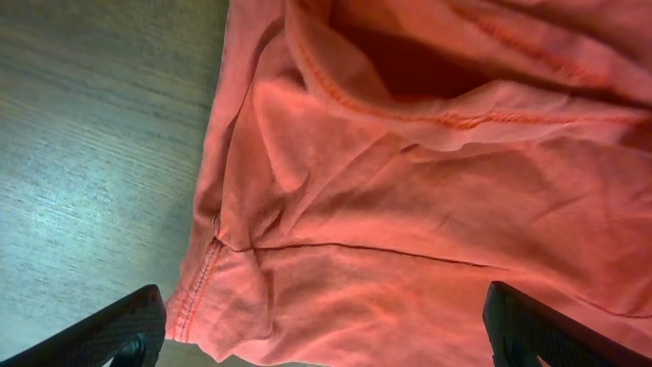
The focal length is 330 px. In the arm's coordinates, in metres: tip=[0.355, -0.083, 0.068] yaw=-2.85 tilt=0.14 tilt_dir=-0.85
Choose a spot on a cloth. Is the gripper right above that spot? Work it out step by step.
Cloth: pixel (426, 163)
Going straight down, the gripper lands at: (333, 212)
Offset right in the image ≈ 0.043 m
Offset up in the image ≈ 0.024 m
Image right, in the arm's axes = (cos(yaw), sin(yaw)) = (cos(-2.85), sin(-2.85)) = (-0.958, -0.287)
Image up, in the arm's axes = (-sin(yaw), cos(yaw)) = (0.287, -0.958)
Move = offset right × image right + offset up × image up = 0.043 × (-0.958, -0.287) + 0.024 × (0.287, -0.958) = (-0.034, -0.035) m
Goal = tip + move = (0.355, -0.083) + (-0.034, -0.035) = (0.321, -0.118) m
Distance to move = √((-0.034)² + (-0.035)²) = 0.049 m
Lined up (within 0.02 m)? 0.049 ≥ 0.02, so no
